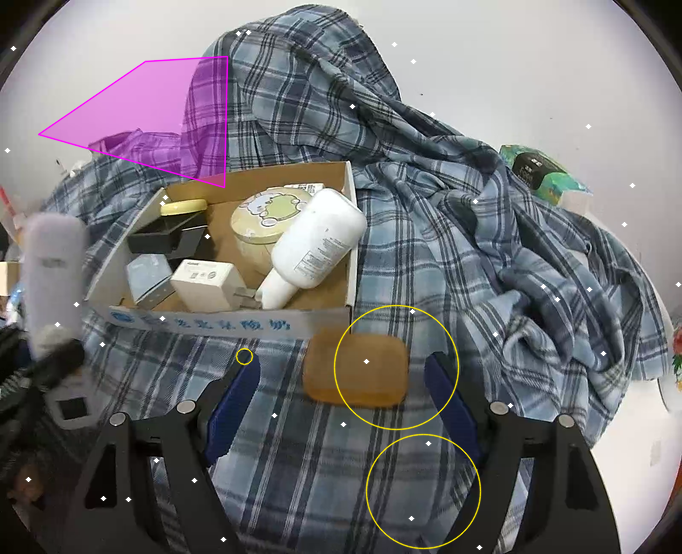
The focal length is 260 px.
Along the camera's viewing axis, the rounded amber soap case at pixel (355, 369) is 141 mm out.
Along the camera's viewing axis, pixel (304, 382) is 142 mm out.
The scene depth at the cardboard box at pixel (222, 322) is 152 mm.
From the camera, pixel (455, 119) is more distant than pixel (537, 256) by 156 mm.
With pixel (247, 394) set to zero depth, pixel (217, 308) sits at 69 mm.
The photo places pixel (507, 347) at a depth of 135 mm.
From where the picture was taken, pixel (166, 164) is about 300 mm away.
